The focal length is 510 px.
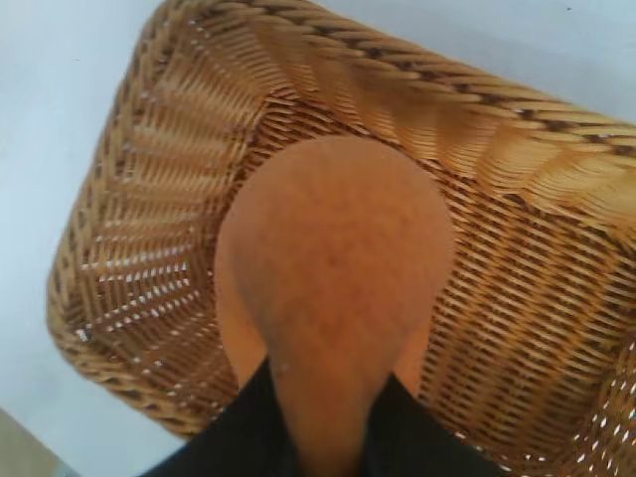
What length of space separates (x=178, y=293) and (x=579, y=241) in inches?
8.25

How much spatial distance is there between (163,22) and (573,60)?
193 millimetres

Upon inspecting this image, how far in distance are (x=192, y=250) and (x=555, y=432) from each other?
21.1cm

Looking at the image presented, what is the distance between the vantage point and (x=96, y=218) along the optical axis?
233mm

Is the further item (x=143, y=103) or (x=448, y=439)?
(x=143, y=103)

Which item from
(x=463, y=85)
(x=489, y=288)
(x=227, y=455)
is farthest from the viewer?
(x=489, y=288)

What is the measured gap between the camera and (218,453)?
0.225 feet

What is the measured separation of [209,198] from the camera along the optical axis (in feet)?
0.935

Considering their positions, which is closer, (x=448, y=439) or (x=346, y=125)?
(x=448, y=439)

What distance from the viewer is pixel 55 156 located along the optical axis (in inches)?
12.76

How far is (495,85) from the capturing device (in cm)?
18.4

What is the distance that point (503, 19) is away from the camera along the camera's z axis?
25.8cm

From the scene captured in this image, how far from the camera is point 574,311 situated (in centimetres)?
25.0

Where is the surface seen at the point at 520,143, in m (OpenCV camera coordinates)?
(0.077, -0.033, 0.198)

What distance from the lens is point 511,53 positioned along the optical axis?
0.257 meters

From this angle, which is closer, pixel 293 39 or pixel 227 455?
pixel 227 455

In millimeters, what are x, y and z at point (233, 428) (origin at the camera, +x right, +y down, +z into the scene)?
(-13, 30, 76)

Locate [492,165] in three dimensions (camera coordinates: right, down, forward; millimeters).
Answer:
(77, -28, 231)

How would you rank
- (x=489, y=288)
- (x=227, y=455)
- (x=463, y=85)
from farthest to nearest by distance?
(x=489, y=288), (x=463, y=85), (x=227, y=455)

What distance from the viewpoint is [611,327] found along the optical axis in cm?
24.7

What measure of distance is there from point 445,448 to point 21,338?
338 millimetres

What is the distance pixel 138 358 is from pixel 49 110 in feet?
0.589

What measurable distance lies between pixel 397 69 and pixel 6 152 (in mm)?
270
